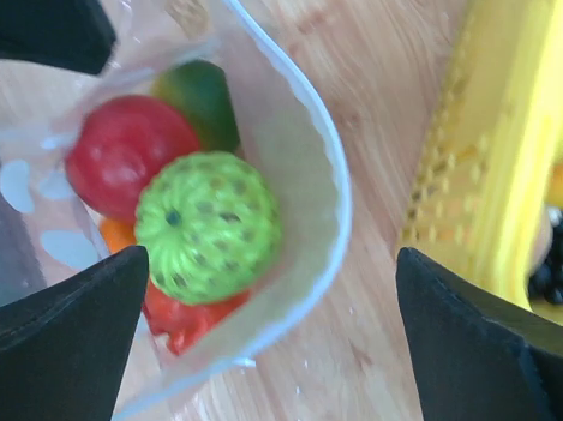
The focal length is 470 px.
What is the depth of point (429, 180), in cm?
31.6
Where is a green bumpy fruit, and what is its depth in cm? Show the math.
Pixel: (210, 230)
Opposite edges: (184, 157), (233, 294)
Apparent span = sqrt((233 - 184)^2 + (294 - 157)^2) = 145 px
Real span ≈ 7.1 cm
Depth = focal length * real span / apparent span = 470 * 7.1 / 145 = 23.0 cm
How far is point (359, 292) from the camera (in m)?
0.38
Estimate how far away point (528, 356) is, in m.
0.07
